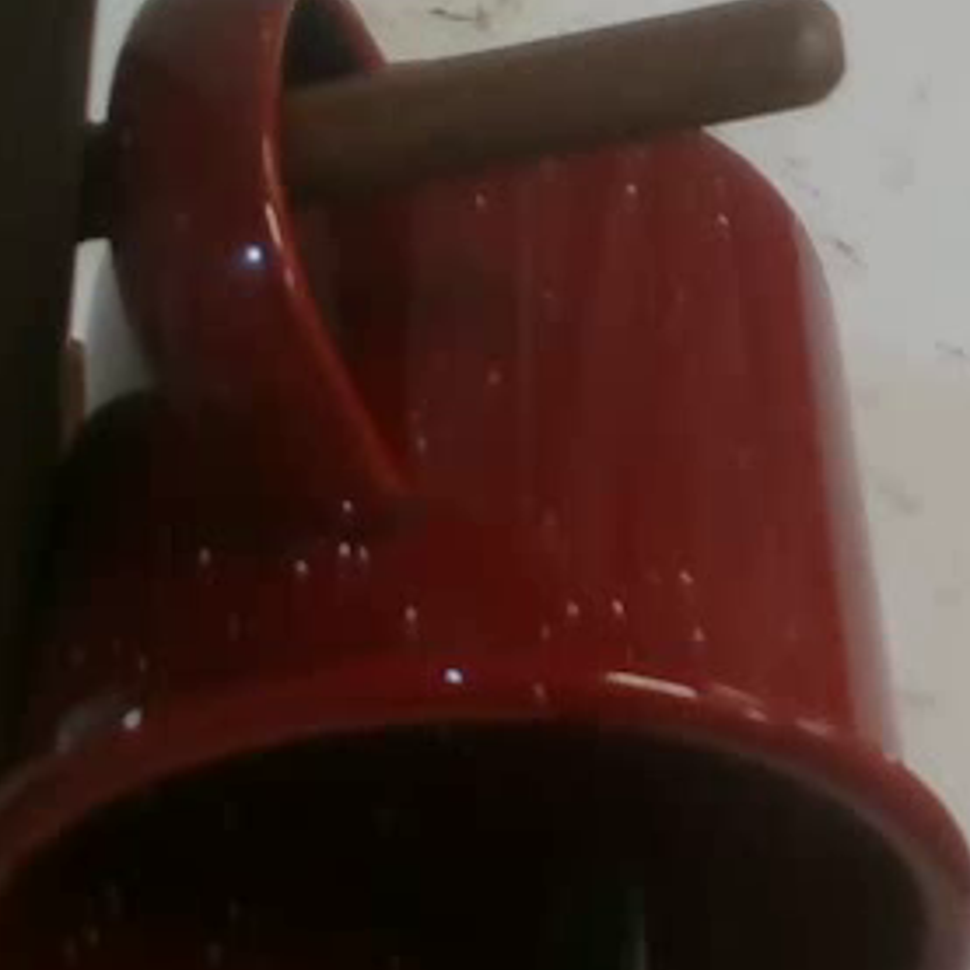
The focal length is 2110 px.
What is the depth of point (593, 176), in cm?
22.8
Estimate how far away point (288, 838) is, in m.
0.252
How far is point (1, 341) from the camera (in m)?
0.176
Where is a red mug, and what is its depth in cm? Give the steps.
Position in the image: (456, 618)
Endpoints: (57, 517), (889, 712)
Apparent span = √((889 − 57)² + (712 − 517)²) = 855 px
Real span ≈ 8.1 cm
Depth = focal length × real span / apparent span = 2110 × 8.1 / 855 = 20.0 cm
